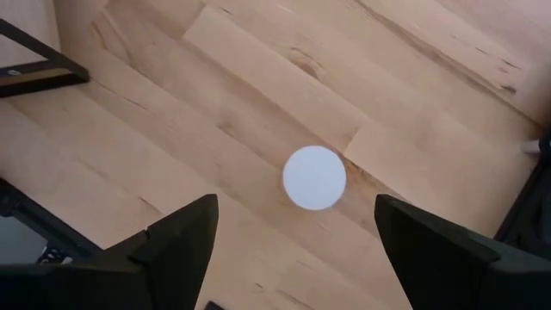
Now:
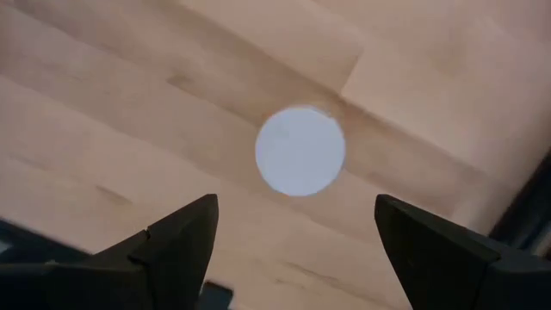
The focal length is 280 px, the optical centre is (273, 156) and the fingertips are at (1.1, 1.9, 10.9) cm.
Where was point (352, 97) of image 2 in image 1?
[352, 157]
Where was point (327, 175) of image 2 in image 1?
[330, 199]
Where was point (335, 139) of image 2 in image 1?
[340, 175]
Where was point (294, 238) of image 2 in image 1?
[294, 270]
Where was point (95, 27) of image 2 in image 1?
[175, 82]
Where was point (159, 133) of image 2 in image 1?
[203, 163]
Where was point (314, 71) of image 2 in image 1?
[325, 134]
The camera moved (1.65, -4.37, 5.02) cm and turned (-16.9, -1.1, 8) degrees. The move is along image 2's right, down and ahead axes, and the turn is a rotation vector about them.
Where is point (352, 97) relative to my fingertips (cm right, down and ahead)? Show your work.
Same point in image 1: (352, 157)
Lens distortion: small
Without the rotation = (352, 157) rotated by (16.9, 1.1, -8) degrees = (355, 60)
Disparity in y = 60 − 97 = -37 px
Pixels from centre = 60 − 156 = -96 px
Depth = (focal length × move down − pixels from centre × move ahead) ÷ disparity = (280 × (-4.37) − (-96) × 5.02) ÷ (-37) = (-1223.6 − (-481.92)) ÷ (-37) = -741.68 ÷ (-37) = 20.0 cm
Right of the camera = (x − centre x) × depth ÷ focal length = (352 − 273) × 20.0 ÷ 280 = 5.6 cm
Down from the camera = (y − centre y) × depth ÷ focal length = (97 − 156) × 20.0 ÷ 280 = -4.2 cm
Offset = (right, down, depth) − fingertips = (5.6, -4.2, 20.0) − (1.1, 1.9, 10.9) = (4.5, -6.1, 9.1) cm
Between the fingers? no
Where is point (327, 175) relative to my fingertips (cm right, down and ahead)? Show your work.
Same point in image 1: (330, 199)
Lens distortion: small
Without the rotation = (330, 199) rotated by (16.9, 1.1, -8) degrees = (335, 107)
Disparity in y = 107 − 175 = -68 px
Pixels from centre = 107 − 156 = -49 px
Depth = (focal length × move down − pixels from centre × move ahead) ÷ disparity = (280 × (-4.37) − (-49) × 5.02) ÷ (-68) = (-1223.6 − (-245.98)) ÷ (-68) = -977.62 ÷ (-68) = 14.4 cm
Right of the camera = (x − centre x) × depth ÷ focal length = (327 − 273) × 14.4 ÷ 280 = 2.8 cm
Down from the camera = (y − centre y) × depth ÷ focal length = (175 − 156) × 14.4 ÷ 280 = 1.0 cm
Offset = (right, down, depth) − fingertips = (2.8, 1.0, 14.4) − (1.1, 1.9, 10.9) = (1.7, -0.9, 3.5) cm
Between the fingers? no
